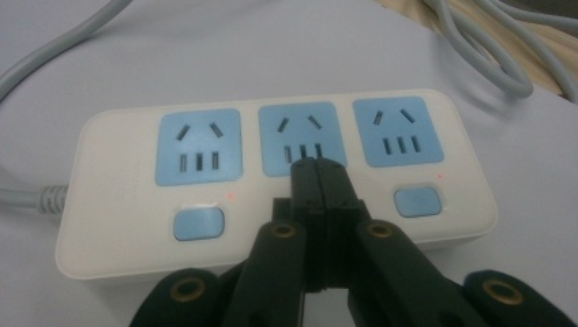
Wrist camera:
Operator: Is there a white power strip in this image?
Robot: Yes.
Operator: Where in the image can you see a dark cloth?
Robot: I don't see the dark cloth anywhere in the frame.
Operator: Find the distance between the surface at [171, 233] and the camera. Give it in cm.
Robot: I'd say 10.8 centimetres.
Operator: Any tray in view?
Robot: No.
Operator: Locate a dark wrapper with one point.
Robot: I don't see any dark wrapper in this image.
